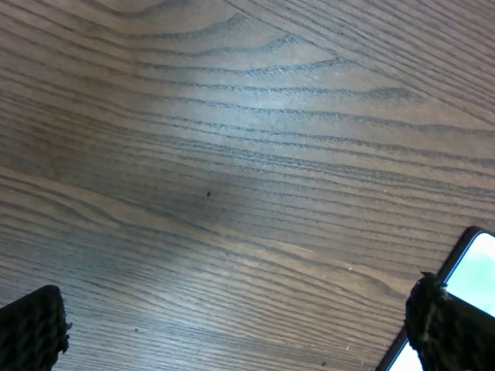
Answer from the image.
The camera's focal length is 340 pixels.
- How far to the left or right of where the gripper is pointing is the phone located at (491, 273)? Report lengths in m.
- Roughly 0.194m to the right for the phone located at (491, 273).
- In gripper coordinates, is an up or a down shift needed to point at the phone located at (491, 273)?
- To aim directly at the phone located at (491, 273), the end effector must shift, in its own frame, down.
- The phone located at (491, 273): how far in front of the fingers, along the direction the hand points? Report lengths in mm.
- Approximately 120mm.
